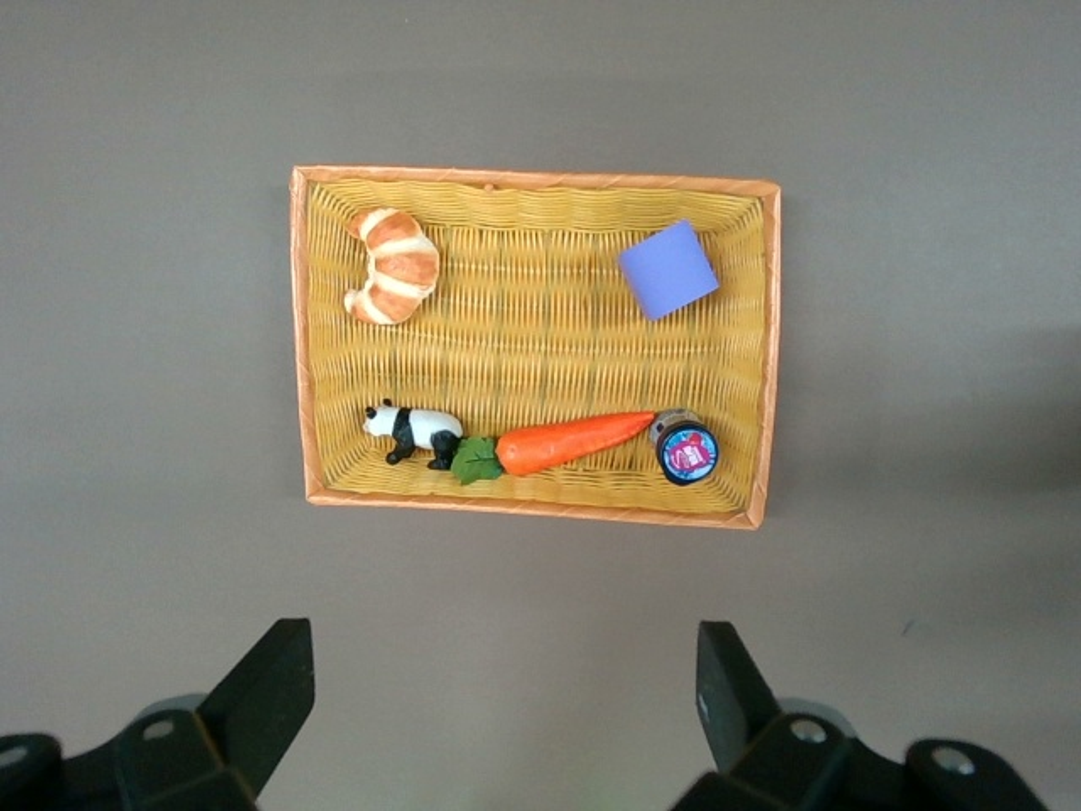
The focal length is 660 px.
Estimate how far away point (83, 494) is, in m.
0.64
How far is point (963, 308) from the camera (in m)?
0.57
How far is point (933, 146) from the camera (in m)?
0.55
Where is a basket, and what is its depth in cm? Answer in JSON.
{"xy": [531, 333], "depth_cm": 59.4}
